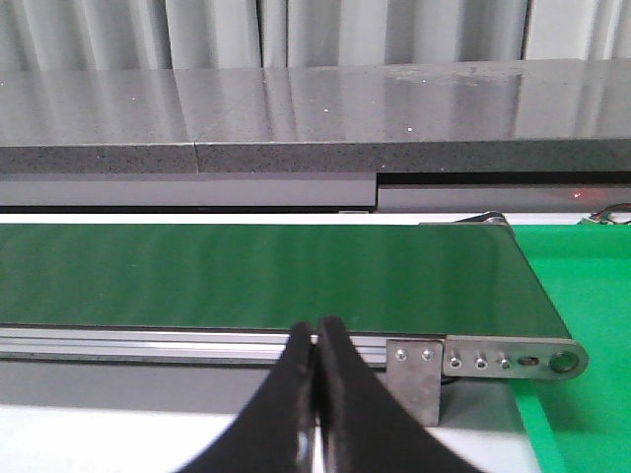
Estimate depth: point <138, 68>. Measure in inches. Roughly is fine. 51 inches
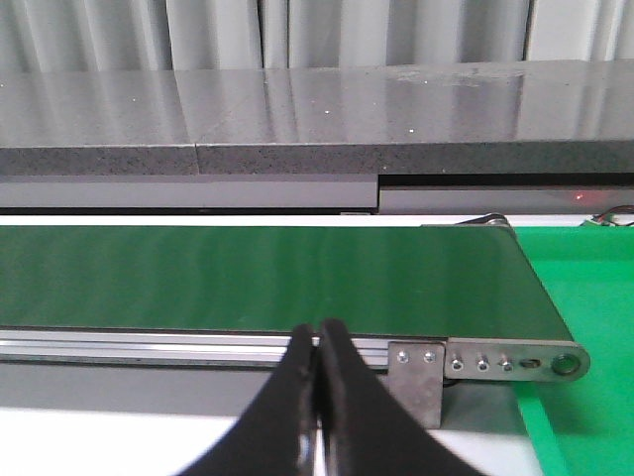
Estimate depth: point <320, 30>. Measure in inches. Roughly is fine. 48 inches
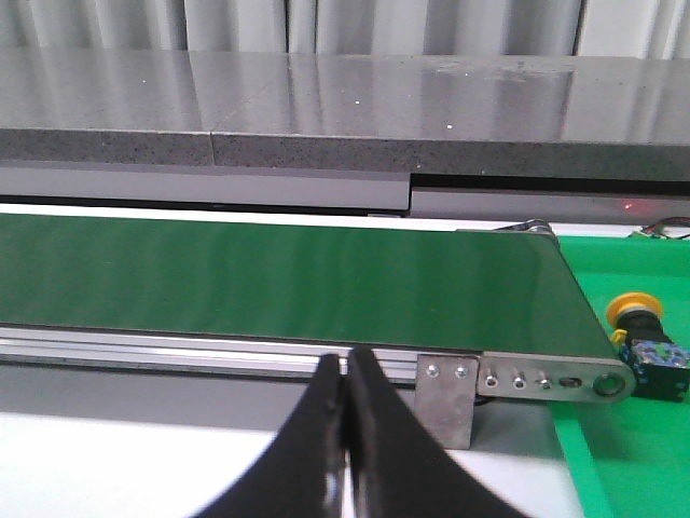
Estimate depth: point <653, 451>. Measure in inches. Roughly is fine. 12 inches
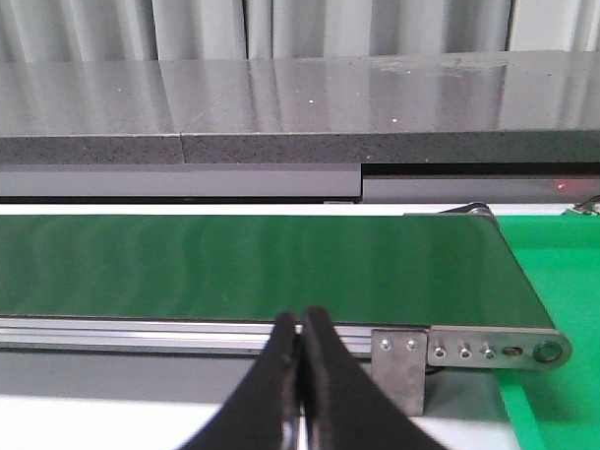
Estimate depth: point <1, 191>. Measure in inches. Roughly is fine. 26 inches
